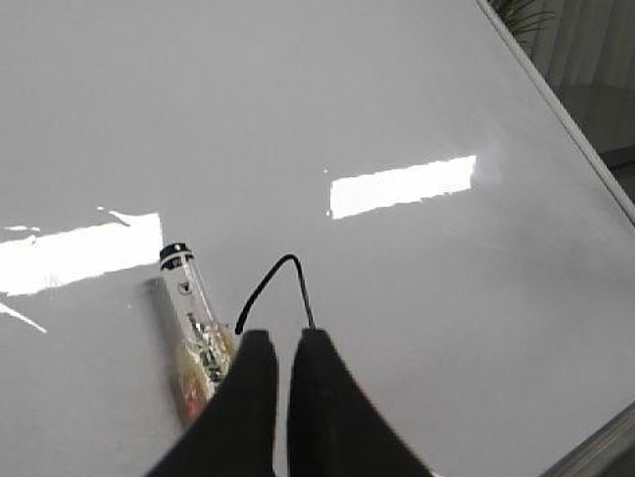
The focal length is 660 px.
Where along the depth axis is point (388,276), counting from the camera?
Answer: Around 38.0 cm.
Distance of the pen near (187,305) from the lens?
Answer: Depth: 28.1 cm.
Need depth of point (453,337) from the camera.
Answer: Around 38.7 cm.
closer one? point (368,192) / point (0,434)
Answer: Point (0,434) is nearer the lens.
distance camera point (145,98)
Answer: 33.1 cm from the camera.
